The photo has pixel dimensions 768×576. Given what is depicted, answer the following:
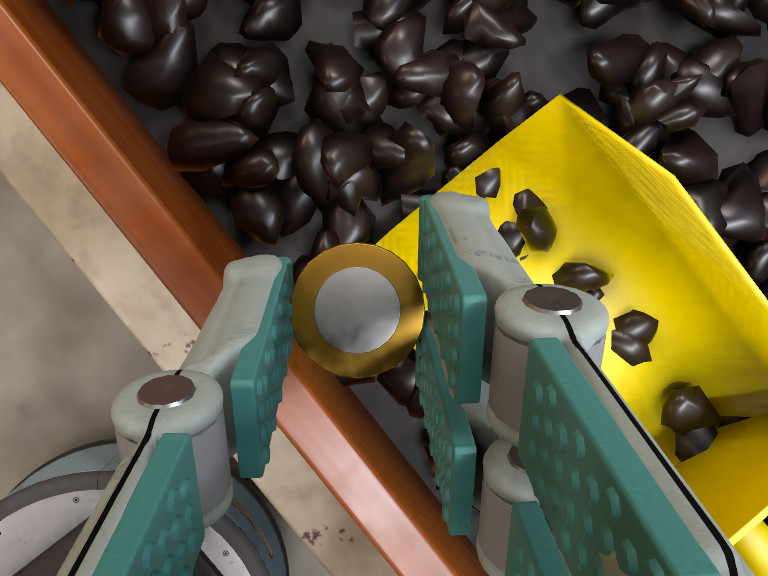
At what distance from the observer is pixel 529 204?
0.270 meters

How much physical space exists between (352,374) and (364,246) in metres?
0.026

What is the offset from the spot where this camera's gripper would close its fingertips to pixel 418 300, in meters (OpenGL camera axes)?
(0.012, 0.006, -0.011)

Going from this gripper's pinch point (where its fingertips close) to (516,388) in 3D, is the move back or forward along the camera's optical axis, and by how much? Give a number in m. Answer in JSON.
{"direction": "back", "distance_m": 0.040}

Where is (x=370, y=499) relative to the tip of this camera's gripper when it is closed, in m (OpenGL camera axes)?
(0.001, -0.051, -0.065)

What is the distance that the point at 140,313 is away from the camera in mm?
469

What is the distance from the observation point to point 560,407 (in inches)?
2.92

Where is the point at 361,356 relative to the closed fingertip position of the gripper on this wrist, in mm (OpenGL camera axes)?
(1, -5, -11)

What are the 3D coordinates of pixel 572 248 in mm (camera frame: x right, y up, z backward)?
(75, 16, -275)

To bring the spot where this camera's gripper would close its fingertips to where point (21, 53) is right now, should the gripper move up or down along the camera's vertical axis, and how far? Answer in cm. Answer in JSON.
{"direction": "up", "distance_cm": 7.0}

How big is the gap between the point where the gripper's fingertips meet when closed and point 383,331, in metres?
0.012

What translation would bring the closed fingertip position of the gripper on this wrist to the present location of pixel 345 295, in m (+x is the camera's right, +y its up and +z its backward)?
(-0.003, 0.007, -0.011)

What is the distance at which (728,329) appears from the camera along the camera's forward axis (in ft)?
0.860

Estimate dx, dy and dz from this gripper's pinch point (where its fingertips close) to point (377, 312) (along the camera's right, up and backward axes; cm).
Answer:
(0.4, 0.4, -1.1)

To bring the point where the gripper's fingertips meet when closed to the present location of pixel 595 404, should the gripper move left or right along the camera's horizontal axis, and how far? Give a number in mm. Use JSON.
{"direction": "right", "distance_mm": 27}

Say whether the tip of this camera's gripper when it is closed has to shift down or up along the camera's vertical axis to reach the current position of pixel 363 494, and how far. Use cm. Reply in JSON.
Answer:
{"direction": "down", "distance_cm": 5.0}

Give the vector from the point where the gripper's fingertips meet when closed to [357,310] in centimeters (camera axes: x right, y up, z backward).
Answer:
(0.0, 0.4, -1.1)

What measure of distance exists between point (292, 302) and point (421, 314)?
1.05 inches

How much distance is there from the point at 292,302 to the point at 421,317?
27mm

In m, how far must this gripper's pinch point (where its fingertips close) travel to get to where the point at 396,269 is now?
0.019
